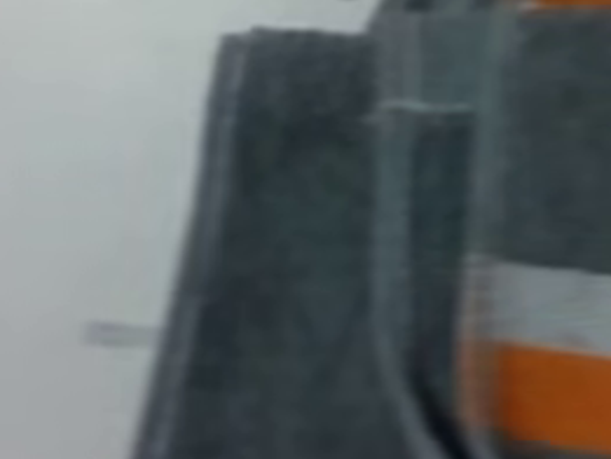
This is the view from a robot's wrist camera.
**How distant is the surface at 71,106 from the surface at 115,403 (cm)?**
5.8 centimeters

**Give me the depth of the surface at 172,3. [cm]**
28.1 centimeters

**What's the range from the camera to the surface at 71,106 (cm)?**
28.5 centimeters

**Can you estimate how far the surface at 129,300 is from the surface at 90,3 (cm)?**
5.9 centimeters

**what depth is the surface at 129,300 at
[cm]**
27.9 centimeters

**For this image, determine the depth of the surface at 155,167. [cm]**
28.0 centimeters

